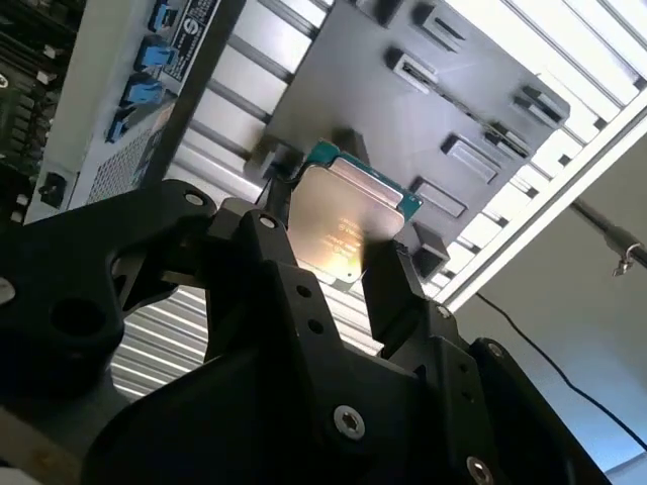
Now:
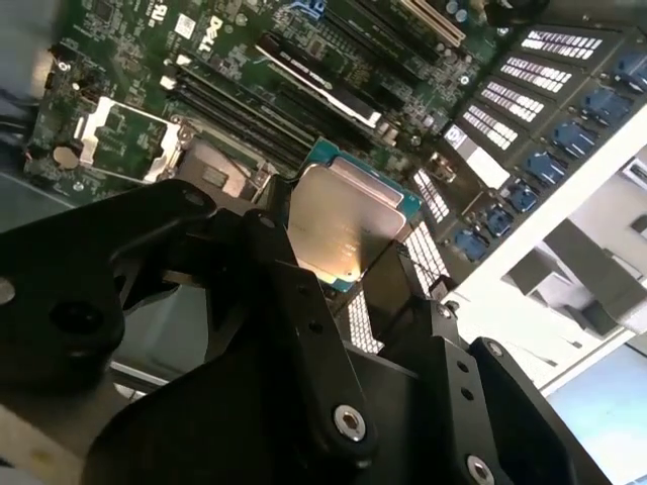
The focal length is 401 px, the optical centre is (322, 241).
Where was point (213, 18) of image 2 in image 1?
out of view
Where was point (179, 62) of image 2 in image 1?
out of view
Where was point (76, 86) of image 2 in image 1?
out of view
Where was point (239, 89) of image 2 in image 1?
out of view
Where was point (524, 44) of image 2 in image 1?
out of view
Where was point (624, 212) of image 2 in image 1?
[427, 130]
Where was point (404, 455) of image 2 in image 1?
on the gripper
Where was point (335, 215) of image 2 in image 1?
moved
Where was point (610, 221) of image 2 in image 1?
[414, 142]
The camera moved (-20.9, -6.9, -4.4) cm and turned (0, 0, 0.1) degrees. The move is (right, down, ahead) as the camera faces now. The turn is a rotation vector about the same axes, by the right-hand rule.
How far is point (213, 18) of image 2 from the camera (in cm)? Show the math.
Same point in image 1: out of view, so can't triangulate
Estimated depth: about 29.1 cm
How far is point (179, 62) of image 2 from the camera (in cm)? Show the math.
Same point in image 1: out of view, so can't triangulate
Estimated depth: about 28.7 cm
